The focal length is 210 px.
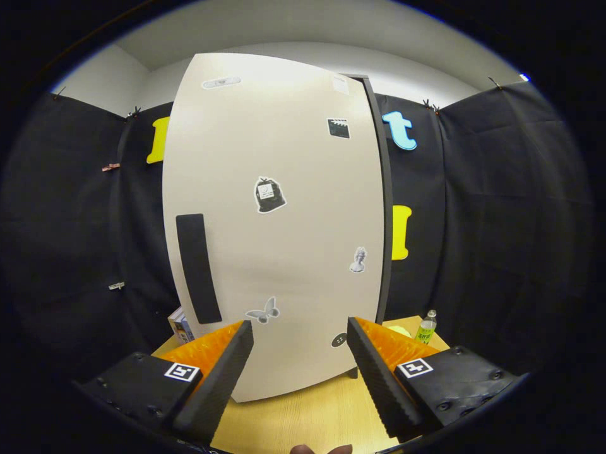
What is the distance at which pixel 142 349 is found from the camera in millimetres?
696

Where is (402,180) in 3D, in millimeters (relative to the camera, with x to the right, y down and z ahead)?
(480, -261, 899)

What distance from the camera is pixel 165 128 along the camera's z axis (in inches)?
30.50

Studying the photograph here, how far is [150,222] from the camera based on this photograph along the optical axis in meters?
0.776

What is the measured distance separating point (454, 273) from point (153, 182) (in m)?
1.603

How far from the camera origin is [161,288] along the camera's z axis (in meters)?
0.793

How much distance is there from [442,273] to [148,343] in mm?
1748

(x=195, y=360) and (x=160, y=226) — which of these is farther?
(x=160, y=226)

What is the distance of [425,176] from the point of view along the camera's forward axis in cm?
89.4

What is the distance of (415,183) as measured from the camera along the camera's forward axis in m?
0.900

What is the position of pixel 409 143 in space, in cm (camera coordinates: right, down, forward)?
(53.9, -49.0, 87.1)

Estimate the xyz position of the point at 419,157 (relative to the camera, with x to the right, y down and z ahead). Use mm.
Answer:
(595, -410, 885)

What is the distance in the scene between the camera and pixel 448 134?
0.817 metres

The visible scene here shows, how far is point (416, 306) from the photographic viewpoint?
96.4 cm

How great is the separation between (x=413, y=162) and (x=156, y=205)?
1.263m

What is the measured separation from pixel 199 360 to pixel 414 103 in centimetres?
137.9

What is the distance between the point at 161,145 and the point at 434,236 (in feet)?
4.872

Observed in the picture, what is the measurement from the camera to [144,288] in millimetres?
777

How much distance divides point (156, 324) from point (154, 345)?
21.3 cm

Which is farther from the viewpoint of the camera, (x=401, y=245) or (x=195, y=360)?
(x=401, y=245)
